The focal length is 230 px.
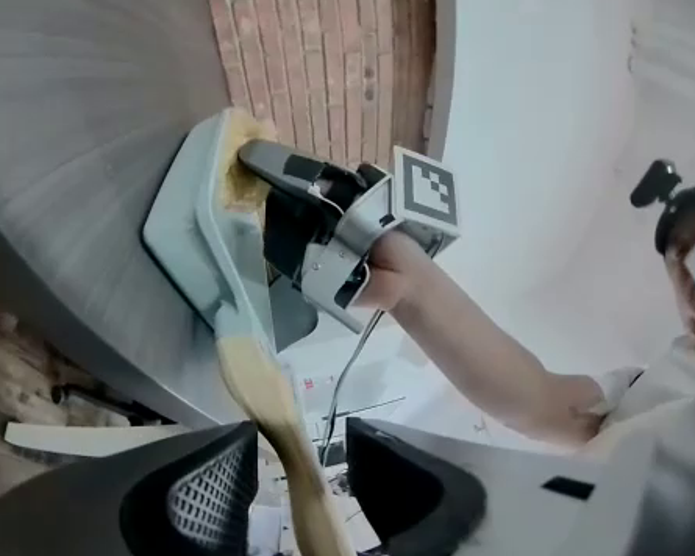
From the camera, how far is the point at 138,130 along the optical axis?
3.25 inches

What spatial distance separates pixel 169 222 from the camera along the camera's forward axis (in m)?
0.077

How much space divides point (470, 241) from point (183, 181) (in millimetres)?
1262

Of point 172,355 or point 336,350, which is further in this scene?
point 336,350

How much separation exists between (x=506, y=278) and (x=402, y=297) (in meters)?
1.689

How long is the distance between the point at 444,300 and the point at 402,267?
0.042 meters

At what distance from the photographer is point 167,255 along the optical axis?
8.3 cm

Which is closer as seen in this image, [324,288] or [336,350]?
[324,288]

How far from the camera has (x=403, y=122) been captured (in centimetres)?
80.9

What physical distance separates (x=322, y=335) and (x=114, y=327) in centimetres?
125.2

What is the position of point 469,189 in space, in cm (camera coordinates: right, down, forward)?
(50.3, -36.4, 93.6)

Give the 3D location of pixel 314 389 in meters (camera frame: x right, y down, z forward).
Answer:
(-0.210, 0.779, 1.516)

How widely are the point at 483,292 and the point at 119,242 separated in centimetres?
177.9

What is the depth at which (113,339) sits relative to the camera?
0.050 meters

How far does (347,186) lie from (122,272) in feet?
0.523

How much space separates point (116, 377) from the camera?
5.7 centimetres

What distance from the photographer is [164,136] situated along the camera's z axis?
11.5 centimetres

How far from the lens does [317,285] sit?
170mm

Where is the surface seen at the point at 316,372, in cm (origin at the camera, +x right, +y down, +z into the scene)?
(-18.7, 60.3, 141.6)

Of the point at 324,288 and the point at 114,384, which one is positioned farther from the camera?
the point at 324,288

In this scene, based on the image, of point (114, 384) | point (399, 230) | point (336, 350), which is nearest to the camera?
point (114, 384)

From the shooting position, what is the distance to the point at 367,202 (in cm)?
16.1

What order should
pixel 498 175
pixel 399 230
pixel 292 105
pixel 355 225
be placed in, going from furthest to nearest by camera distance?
pixel 498 175, pixel 292 105, pixel 399 230, pixel 355 225
